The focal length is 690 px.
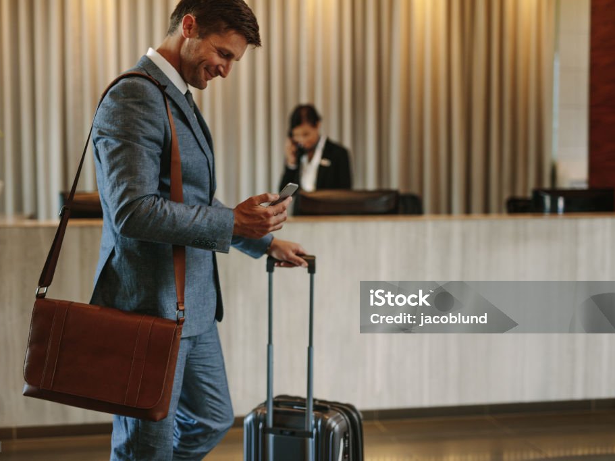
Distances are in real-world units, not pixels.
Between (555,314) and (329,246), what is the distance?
1047 mm

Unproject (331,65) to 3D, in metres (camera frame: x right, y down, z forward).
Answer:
(0.21, -1.45, 6.08)

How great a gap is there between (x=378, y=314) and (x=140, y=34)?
388 centimetres

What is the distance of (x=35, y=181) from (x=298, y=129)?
2.41m

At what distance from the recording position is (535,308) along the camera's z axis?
9.90ft

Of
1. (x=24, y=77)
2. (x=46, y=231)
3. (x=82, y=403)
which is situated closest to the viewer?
(x=82, y=403)

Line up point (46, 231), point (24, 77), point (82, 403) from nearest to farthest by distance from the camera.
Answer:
point (82, 403) < point (46, 231) < point (24, 77)

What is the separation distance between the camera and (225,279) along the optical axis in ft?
9.27

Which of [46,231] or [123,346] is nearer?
[123,346]

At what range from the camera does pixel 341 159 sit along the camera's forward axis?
16.3 ft

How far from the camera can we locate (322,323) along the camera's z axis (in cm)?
289

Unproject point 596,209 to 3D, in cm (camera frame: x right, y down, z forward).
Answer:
(147, -11, 355)

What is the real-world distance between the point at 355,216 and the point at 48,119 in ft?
11.9

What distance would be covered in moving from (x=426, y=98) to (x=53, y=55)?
3.22 meters

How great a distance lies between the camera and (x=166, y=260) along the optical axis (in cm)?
152

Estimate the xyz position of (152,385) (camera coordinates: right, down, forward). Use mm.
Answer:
(-321, 321, 1432)

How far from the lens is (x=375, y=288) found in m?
2.91

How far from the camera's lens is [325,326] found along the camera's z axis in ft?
9.50

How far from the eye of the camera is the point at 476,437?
2923mm

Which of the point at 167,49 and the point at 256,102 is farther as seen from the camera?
the point at 256,102

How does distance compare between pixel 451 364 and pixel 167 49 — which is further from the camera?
pixel 451 364

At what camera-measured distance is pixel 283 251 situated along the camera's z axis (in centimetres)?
186

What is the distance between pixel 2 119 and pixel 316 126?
2690 mm
